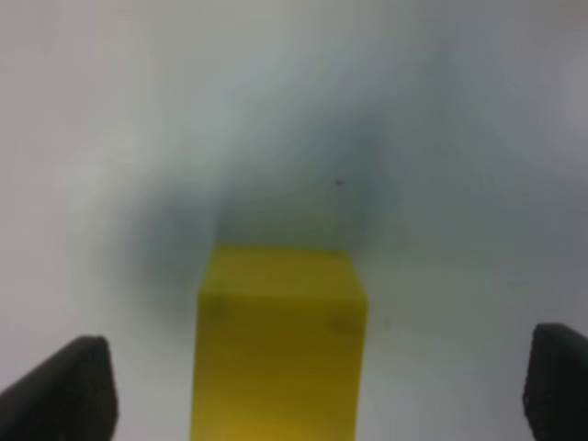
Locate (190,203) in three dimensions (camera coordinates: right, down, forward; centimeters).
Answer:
(-2.7, -0.6, 15.0)

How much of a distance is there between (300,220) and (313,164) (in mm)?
15

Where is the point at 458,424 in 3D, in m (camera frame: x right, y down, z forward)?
(0.049, 0.059, 0.164)

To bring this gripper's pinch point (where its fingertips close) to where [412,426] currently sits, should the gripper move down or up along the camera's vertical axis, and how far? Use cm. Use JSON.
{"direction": "down", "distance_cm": 2.9}

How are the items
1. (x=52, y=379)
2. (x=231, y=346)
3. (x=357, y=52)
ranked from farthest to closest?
1. (x=357, y=52)
2. (x=231, y=346)
3. (x=52, y=379)

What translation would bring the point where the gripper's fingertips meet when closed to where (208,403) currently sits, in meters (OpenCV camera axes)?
(-0.023, 0.008, 0.001)

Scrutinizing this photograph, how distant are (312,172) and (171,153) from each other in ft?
0.125

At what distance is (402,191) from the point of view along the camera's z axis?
0.495 feet

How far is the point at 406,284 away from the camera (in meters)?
0.156

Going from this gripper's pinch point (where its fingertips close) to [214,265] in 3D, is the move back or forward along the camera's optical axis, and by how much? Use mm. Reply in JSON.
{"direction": "forward", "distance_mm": 19}

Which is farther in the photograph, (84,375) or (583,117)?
(583,117)

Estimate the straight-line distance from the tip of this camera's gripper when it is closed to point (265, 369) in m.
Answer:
0.011

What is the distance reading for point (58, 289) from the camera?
0.153 m

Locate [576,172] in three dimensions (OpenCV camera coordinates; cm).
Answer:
(7.7, -1.4, 15.2)

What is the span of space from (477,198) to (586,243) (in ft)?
0.110

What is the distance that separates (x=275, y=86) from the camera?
0.476 ft

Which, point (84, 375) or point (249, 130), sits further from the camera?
point (249, 130)

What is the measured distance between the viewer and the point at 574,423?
0.101m

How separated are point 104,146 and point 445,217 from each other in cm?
9.4

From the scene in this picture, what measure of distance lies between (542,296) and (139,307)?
113mm

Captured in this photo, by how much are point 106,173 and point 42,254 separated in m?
0.029

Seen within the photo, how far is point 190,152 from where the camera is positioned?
147mm

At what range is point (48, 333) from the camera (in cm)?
15.5

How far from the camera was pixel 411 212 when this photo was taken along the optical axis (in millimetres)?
152

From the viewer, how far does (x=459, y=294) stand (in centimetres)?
15.7

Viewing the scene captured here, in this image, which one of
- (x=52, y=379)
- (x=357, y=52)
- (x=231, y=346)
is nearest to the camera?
(x=52, y=379)

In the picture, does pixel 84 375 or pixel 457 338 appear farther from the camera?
pixel 457 338
